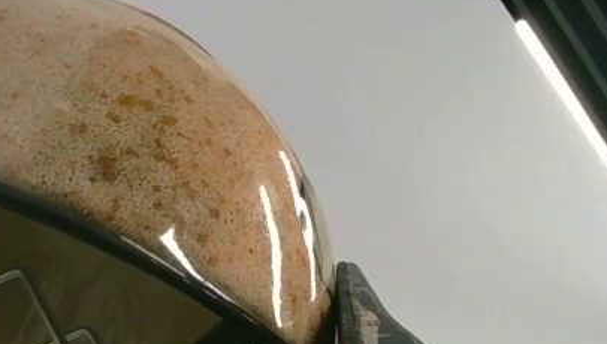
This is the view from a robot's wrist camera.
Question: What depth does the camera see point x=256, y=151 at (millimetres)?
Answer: 116 mm or so.

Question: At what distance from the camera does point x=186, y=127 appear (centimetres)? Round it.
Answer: Around 11 cm.

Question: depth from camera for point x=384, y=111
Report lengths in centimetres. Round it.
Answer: It's 72 cm away.

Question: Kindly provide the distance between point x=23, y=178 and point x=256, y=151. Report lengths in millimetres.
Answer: That's roughly 41 mm.

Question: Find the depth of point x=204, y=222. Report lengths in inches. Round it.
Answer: Its depth is about 4 in.

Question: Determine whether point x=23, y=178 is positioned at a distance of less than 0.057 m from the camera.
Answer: No.

